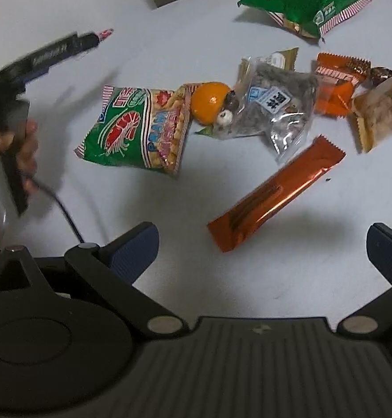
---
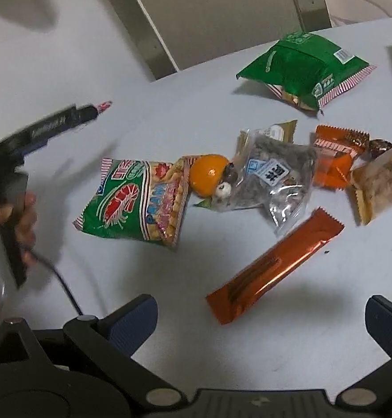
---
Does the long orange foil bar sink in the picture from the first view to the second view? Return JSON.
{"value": "yes"}

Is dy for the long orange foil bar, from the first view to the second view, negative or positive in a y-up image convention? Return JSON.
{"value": "negative"}

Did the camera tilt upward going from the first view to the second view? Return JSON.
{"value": "yes"}

